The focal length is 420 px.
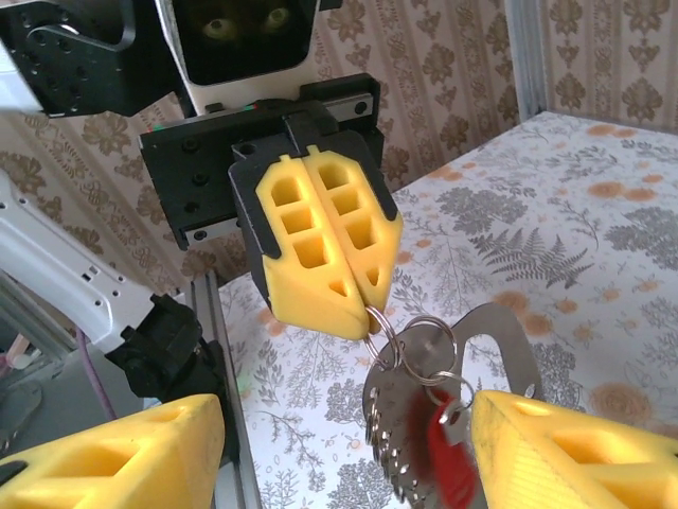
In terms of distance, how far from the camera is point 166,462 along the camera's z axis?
0.215 feet

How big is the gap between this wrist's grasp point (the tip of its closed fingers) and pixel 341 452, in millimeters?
337

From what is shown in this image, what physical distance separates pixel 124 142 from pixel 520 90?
2.457 ft

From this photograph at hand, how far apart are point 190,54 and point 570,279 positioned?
1.478 feet

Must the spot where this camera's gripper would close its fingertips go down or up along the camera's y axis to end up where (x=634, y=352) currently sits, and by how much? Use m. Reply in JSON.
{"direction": "down", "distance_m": 0.052}

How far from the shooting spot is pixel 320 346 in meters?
0.515

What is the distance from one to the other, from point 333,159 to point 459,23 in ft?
2.428

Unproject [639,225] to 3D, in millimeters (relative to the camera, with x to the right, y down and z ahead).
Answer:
(348, -34, 479)

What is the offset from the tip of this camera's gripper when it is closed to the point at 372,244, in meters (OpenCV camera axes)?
(0.010, -0.039, 0.054)

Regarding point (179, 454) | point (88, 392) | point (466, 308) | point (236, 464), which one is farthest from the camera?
point (88, 392)

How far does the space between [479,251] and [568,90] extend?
0.461m

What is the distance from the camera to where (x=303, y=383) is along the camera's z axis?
47.8 centimetres

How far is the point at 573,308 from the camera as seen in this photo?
42.5 centimetres

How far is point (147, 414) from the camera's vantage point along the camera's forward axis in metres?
0.080

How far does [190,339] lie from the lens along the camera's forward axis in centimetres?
45.0

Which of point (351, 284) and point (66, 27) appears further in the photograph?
point (66, 27)

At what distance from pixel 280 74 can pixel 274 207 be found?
0.198 feet

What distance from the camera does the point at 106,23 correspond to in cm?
21.7

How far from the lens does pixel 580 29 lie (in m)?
0.695

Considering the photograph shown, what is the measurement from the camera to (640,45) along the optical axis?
24.33 inches

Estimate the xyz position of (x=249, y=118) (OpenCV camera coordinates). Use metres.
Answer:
(-0.035, -0.051, 0.155)

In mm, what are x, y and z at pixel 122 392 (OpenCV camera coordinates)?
(-313, 197, 583)

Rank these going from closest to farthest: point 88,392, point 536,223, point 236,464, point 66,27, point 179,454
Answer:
1. point 179,454
2. point 66,27
3. point 236,464
4. point 536,223
5. point 88,392

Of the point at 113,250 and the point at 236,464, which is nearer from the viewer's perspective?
the point at 236,464

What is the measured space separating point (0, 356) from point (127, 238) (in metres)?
0.360

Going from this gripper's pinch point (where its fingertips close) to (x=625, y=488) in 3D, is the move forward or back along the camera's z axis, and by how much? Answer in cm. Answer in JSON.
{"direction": "back", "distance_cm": 3.6}

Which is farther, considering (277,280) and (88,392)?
(88,392)
